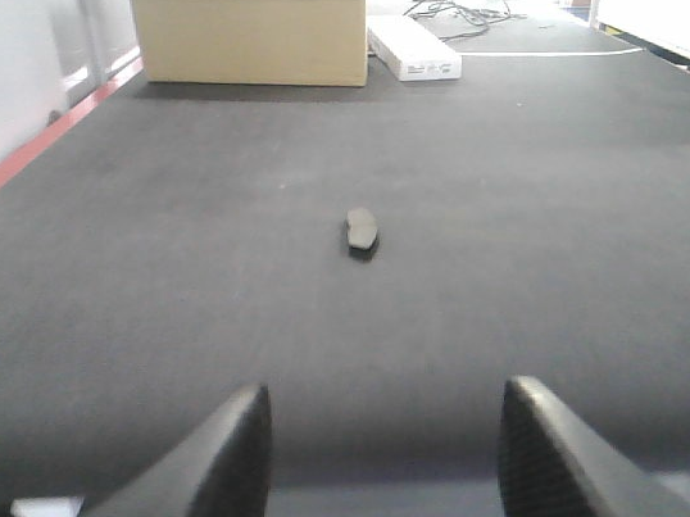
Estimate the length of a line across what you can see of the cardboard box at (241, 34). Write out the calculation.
Physical span: about 44.8 cm
Opposite edges: (137, 34), (364, 34)
Span in pixels = 364 - 137 = 227 px
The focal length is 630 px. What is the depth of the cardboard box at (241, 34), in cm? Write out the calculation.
Distance from the camera = focal length * physical span / span in pixels = 630 * 44.8 / 227 = 124.3 cm
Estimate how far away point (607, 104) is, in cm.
123.9
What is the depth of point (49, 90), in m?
1.135
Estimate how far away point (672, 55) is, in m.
1.649
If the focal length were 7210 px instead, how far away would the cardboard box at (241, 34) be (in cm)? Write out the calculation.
Distance from the camera = focal length * physical span / span in pixels = 7210 * 44.8 / 227 = 1422.9 cm
